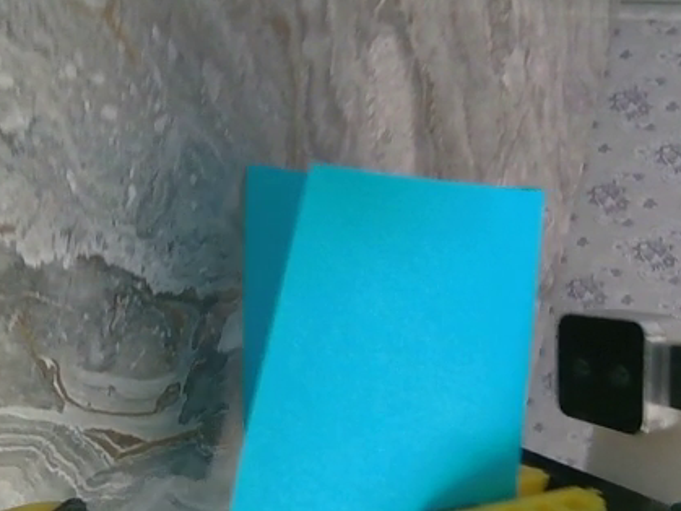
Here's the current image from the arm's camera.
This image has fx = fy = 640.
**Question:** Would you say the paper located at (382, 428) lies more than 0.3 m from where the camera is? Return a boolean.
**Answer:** false

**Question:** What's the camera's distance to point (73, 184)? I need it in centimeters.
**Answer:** It's about 14.0 cm away.

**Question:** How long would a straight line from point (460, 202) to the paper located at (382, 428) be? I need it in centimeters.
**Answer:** roughly 5.7 cm

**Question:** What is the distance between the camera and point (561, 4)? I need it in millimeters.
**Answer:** I'd say 485 mm.

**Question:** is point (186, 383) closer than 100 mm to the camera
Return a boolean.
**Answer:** false

